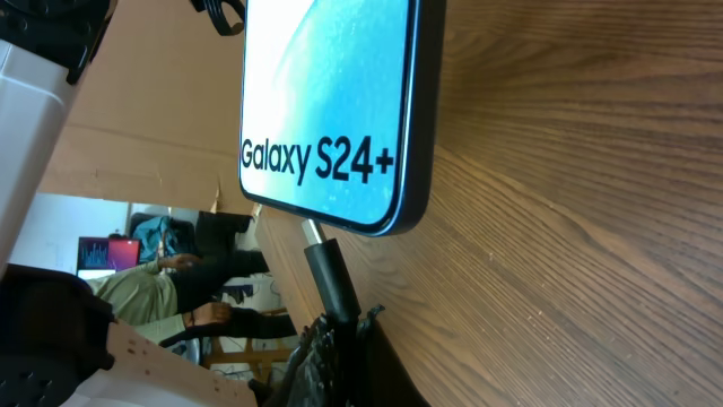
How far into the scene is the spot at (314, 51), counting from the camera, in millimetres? 83 millimetres.
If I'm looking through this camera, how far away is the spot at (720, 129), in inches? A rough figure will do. 9 inches.
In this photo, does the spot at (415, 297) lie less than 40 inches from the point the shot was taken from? Yes.
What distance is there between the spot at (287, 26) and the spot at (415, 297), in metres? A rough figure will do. 0.38 metres.
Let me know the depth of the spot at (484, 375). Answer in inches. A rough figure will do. 13 inches.
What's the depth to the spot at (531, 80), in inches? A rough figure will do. 13 inches.
